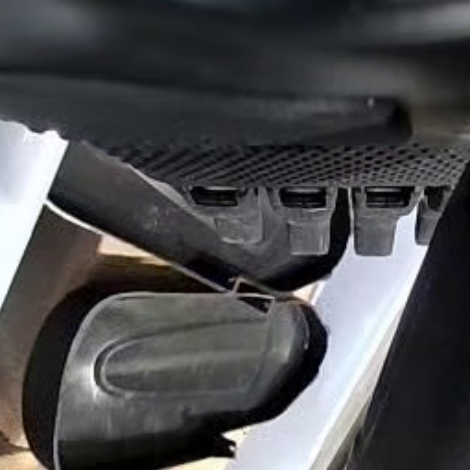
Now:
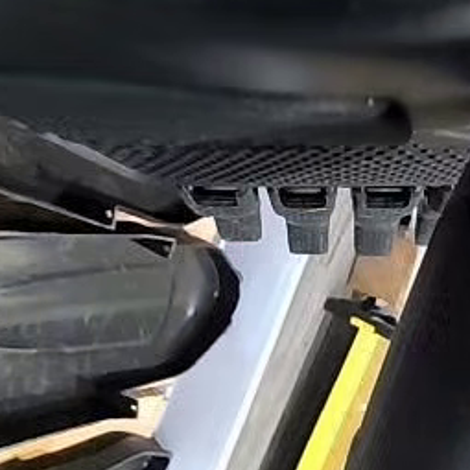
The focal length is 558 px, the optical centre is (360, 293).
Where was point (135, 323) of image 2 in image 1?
[235, 372]
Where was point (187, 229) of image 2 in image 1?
[293, 294]
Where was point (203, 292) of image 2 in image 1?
[294, 344]
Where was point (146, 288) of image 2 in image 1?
[246, 341]
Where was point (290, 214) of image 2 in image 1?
on the gripper
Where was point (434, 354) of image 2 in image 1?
on the gripper
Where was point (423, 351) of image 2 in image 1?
on the gripper
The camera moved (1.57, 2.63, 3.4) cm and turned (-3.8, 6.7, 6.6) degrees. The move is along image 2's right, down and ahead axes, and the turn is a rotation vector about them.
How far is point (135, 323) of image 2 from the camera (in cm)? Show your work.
In image 1: (235, 372)
Lens distortion: small
With the camera's turn undone = (235, 372) rotated by (3.8, -6.7, -6.6) degrees = (174, 355)
Parallax in x = 174 - 135 = 39 px
Pixels from centre = 174 - 360 = -186 px
Depth = (focal length * move right - pixels from centre * move ahead) / parallax = (558 * 1.57 - (-186) * 3.4) / 39 = (876.06 - (-632.4)) / 39 = 1508.46 / 39 = 38.7 cm
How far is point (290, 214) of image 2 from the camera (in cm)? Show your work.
In image 1: it moves with the camera, so can't triangulate
Depth: about 13.9 cm
